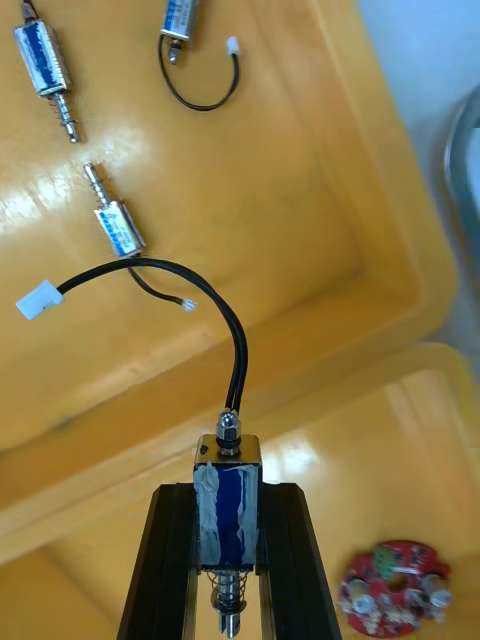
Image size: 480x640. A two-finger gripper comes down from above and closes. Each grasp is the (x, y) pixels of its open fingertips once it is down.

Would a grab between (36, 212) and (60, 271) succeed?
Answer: No

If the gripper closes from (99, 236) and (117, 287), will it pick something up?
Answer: Yes

